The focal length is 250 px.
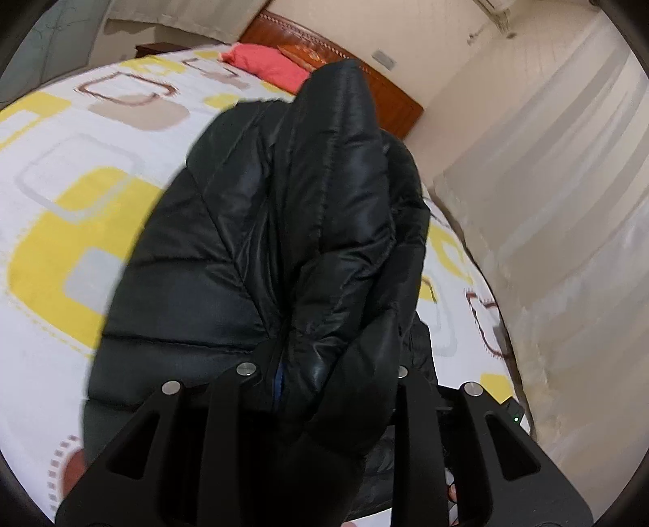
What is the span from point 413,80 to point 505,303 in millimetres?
1614

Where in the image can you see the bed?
(61,251)

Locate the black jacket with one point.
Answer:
[292, 227]

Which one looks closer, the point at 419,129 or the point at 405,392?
the point at 405,392

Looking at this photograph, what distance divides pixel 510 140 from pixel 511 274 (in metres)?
0.575

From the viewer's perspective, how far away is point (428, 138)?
137.6 cm

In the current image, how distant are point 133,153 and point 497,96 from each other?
154.3cm

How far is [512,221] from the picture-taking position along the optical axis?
694mm

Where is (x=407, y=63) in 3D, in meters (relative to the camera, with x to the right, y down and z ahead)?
(0.584, -1.402, 1.267)

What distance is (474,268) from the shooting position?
76.9cm

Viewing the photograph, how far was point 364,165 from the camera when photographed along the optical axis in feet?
0.349

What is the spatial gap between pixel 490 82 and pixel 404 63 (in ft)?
2.088

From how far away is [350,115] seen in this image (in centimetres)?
10.9

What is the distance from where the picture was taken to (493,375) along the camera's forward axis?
44.7cm

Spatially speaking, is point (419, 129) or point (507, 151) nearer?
point (507, 151)

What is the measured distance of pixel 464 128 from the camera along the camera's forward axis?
3.533 ft

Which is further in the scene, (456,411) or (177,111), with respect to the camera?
(177,111)

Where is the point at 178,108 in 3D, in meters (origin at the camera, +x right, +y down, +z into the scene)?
(-0.304, -0.322, 0.382)

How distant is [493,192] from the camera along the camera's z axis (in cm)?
79.6
